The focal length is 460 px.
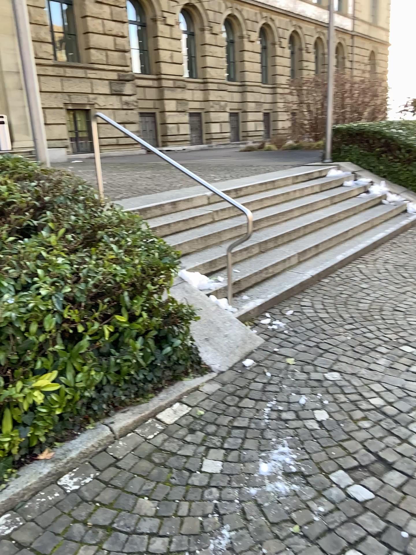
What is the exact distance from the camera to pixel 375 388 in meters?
2.93

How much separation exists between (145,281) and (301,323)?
1.64m

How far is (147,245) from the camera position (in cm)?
312

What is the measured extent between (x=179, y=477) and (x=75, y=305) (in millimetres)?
1069

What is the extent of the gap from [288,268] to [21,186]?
2.86 m

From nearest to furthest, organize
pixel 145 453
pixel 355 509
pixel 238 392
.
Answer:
pixel 355 509
pixel 145 453
pixel 238 392

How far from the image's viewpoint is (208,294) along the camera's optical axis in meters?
3.97

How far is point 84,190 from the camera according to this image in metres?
3.46

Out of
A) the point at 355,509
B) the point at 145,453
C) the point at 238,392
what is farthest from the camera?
the point at 238,392

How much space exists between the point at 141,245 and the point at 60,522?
166cm

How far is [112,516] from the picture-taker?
2.05 m

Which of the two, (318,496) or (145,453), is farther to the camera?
(145,453)

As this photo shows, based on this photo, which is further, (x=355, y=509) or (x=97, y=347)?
(x=97, y=347)

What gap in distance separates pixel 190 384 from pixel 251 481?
96 cm

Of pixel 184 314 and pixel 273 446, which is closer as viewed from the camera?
pixel 273 446

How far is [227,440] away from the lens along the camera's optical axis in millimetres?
2516

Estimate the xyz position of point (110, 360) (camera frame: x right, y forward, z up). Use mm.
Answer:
(-553, 2627, -507)

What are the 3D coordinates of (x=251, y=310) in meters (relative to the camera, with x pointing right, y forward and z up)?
(0.40, 4.11, -0.35)

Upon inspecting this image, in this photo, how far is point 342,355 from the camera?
3.38 metres

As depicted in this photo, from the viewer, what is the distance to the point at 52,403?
2.34 meters

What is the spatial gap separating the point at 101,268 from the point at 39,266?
346 mm

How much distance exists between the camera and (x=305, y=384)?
3.04 m

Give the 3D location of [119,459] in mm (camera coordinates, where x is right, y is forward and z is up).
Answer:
(-458, 2387, -979)
